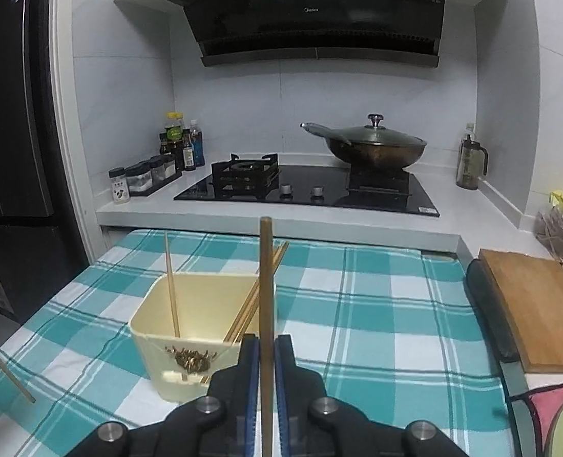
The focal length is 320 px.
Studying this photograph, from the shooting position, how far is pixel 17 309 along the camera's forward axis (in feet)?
4.198

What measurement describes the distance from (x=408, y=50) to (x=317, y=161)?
0.581m

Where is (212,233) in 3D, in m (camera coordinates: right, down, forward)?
(-0.179, 0.012, 0.807)

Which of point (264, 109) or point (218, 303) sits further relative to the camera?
point (264, 109)

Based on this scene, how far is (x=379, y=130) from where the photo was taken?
2.917ft

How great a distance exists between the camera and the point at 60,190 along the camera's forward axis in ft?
2.597

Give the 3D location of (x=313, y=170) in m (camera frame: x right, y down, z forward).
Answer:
(0.117, -0.214, 1.147)

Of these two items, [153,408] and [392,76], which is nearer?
[153,408]

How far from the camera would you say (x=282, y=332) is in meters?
0.479

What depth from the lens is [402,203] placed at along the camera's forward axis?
82.9cm

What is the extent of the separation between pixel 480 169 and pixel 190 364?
1112mm

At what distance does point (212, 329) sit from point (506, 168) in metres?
0.950

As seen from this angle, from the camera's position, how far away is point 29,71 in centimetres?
66.1

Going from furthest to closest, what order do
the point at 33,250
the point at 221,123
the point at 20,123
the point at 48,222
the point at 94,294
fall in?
the point at 221,123
the point at 33,250
the point at 48,222
the point at 20,123
the point at 94,294

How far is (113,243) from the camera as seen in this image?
3.085 feet

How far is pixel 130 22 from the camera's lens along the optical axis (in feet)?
2.932

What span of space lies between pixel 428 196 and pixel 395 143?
209 millimetres

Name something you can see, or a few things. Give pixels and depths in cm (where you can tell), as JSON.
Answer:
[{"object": "chopstick", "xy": [266, 315]}, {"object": "cream holder", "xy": [167, 315], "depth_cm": 40.7}, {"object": "checked desk", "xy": [372, 341], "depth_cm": 45.4}]
